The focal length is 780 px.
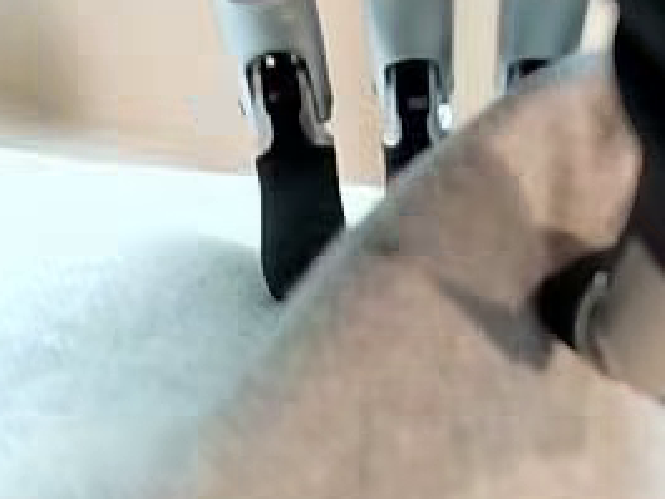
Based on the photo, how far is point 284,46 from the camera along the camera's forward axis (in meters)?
0.15

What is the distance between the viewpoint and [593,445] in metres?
0.12

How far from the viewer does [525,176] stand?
0.11 meters

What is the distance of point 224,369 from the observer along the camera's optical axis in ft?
0.44

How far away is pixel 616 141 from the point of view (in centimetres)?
10.8

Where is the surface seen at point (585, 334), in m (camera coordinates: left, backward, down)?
(-0.037, -0.112, 0.013)

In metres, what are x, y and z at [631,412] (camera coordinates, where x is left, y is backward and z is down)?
(-0.046, -0.117, 0.026)

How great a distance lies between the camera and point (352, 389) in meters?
0.12

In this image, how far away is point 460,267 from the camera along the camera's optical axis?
11.8cm

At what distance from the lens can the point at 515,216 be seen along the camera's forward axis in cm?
11.5

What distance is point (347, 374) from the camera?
0.12 meters

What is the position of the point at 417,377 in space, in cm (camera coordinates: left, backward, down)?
(-1.3, -11.9, 1.9)
